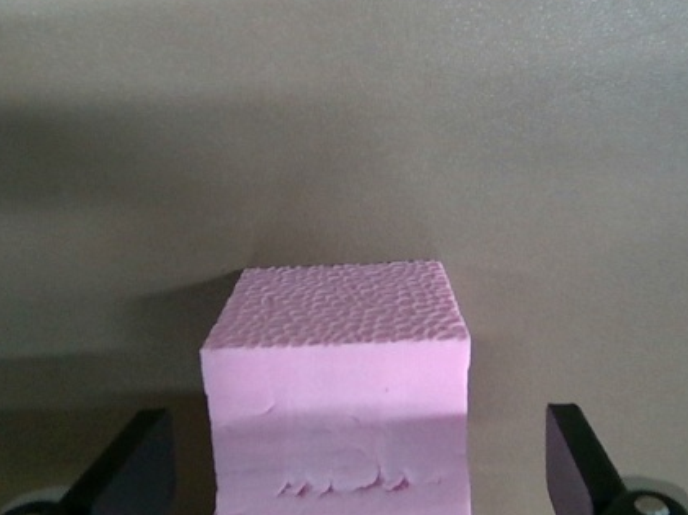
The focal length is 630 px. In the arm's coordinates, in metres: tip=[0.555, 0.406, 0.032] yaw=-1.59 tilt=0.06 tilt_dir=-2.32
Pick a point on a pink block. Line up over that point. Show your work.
Pink block: at (340, 414)
Spot straight below the gripper: (360, 417)
Offset right in the image: about -0.003 m
Offset up in the image: about 0.016 m
Image right, in the arm's axes = (cos(yaw), sin(yaw)) = (cos(-1.59), sin(-1.59)) = (-0.019, -1.000)
Image up, in the arm's axes = (-sin(yaw), cos(yaw)) = (1.000, -0.019)
Move = offset right * image right + offset up * image up = -0.003 * (-0.019, -1.000) + 0.016 * (1.000, -0.019) = (0.016, 0.003) m
Goal = tip + move = (0.555, 0.406) + (0.016, 0.003) = (0.571, 0.409) m
Distance to move = sqrt(0.016^2 + 0.003^2) = 0.016 m
Lined up to begin with (within 0.02 m)? 0.016 < 0.02, so yes
